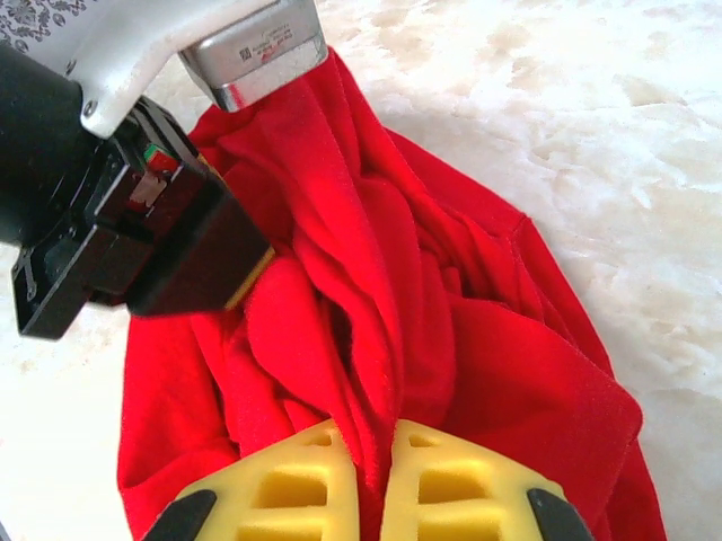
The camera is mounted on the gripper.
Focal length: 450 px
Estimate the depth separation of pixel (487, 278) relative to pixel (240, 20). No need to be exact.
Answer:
Approx. 89 millimetres.
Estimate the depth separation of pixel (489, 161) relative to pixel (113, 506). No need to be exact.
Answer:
Approx. 68 millimetres.
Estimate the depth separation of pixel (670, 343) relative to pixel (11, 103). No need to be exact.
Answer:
Approx. 101 millimetres.
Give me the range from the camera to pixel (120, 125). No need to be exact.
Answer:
Approx. 130 millimetres.
